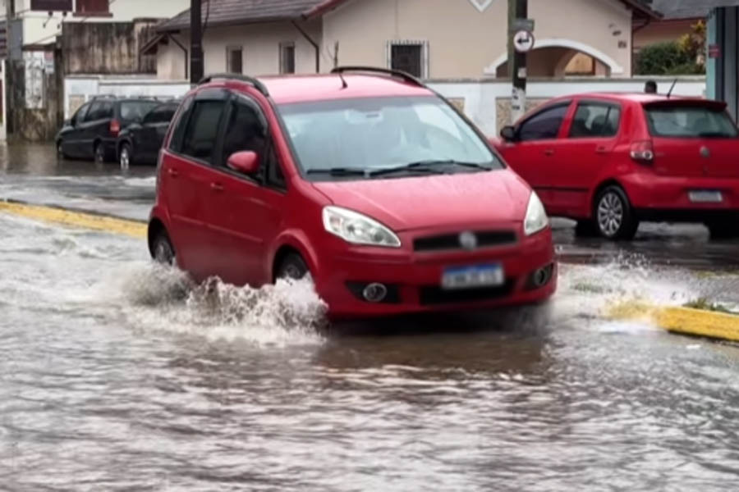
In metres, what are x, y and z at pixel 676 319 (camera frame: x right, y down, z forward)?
(2.01, 0.48, 11.01)

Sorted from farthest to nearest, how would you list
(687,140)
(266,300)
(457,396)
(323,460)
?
(687,140) → (266,300) → (457,396) → (323,460)

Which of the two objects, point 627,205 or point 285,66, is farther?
point 285,66

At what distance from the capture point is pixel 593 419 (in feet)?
26.9

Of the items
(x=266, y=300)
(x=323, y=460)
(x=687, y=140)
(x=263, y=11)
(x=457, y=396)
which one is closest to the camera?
(x=323, y=460)

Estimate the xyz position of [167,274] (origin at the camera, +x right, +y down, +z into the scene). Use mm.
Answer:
(-1565, 220, 13016)

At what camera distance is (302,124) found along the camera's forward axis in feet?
37.7

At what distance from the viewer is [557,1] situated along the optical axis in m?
40.8

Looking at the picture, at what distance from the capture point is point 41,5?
59188 mm

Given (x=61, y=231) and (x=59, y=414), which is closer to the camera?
(x=59, y=414)

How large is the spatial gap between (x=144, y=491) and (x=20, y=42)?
55.9 meters

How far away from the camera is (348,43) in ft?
131

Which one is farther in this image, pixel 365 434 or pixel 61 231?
pixel 61 231

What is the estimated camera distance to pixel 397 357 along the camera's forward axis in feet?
32.9

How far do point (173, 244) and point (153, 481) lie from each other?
19.8 feet

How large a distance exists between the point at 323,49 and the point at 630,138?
23.4 metres

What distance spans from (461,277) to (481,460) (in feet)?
10.2

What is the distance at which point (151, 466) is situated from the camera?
23.9 ft

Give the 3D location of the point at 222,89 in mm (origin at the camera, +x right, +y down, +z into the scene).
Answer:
(-1096, -1170, 12539)

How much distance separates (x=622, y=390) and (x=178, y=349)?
2.97m

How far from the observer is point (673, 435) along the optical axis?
782 cm

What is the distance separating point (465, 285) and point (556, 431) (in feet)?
8.46

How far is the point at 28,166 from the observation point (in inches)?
1398
